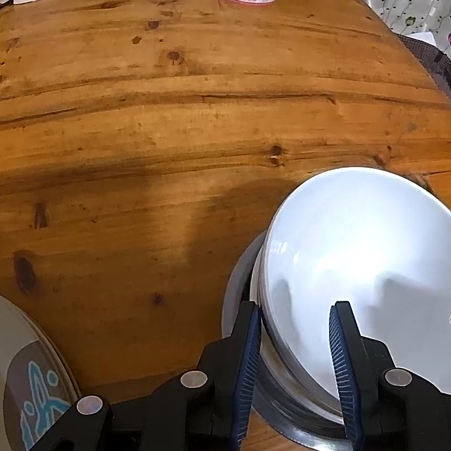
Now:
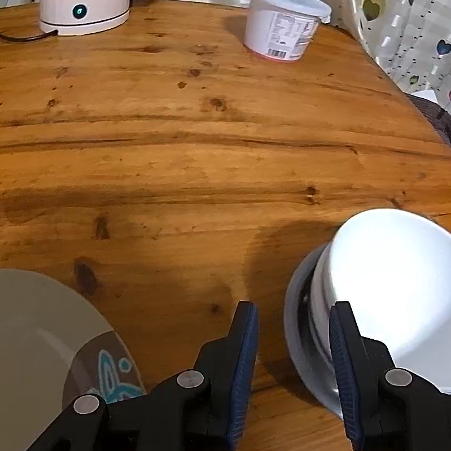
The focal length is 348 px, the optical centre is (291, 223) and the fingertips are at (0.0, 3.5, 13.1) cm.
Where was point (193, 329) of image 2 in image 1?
[134, 325]
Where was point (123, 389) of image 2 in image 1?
[53, 403]
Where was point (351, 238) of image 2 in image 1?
[311, 203]
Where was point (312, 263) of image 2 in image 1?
[262, 239]
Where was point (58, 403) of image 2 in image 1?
[2, 419]
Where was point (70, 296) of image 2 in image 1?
out of view
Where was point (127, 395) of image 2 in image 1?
[57, 409]
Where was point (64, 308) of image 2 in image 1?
out of view
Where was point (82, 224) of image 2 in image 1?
[21, 212]
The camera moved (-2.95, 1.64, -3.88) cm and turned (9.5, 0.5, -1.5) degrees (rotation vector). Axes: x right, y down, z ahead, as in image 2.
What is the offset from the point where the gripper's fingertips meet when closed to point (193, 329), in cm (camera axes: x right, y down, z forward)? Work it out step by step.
Same point in image 1: (134, 325)
Lens distortion: too large to triangulate
Depth by eye ≈ 19.7 cm
Right of the camera ≈ -5.9 cm
Down from the camera ≈ 6.4 cm
Offset = (right, down, depth) − fingertips = (-5.9, 6.4, 19.7) − (0.0, 3.5, 13.1) = (-5.9, 2.9, 6.6) cm
Would the fingertips close on that exact spot? no
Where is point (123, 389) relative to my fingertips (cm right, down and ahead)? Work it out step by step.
Same point in image 1: (53, 403)
Lens distortion: too large to triangulate
Depth by eye ≈ 13.5 cm
Right of the camera ≈ -7.8 cm
Down from the camera ≈ 7.7 cm
Offset = (right, down, depth) − fingertips = (-7.8, 7.7, 13.5) − (0.0, 3.5, 13.1) = (-7.8, 4.2, 0.4) cm
Would the fingertips close on that exact spot? no
